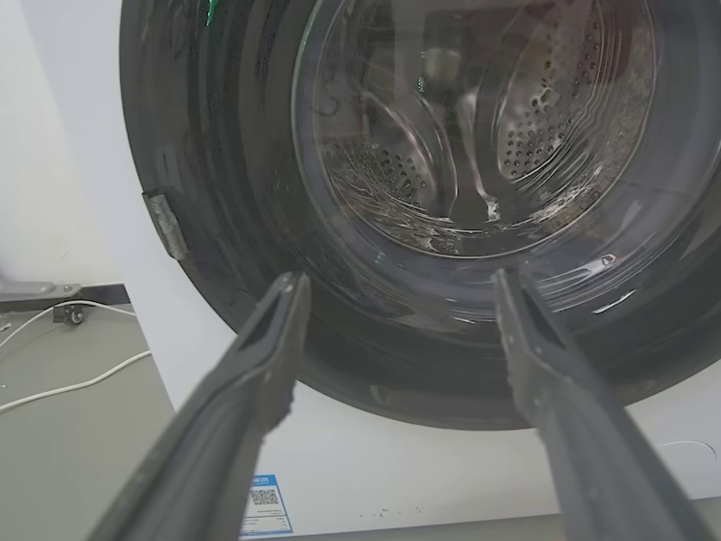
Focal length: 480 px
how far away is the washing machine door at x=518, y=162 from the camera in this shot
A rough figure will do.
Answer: 384 mm
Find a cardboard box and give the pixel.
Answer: No cardboard box in this image
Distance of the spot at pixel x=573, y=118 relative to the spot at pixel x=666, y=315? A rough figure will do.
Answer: 174 mm
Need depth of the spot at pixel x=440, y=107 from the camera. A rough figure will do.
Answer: 362 mm
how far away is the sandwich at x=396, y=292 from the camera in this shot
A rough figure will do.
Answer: Not found
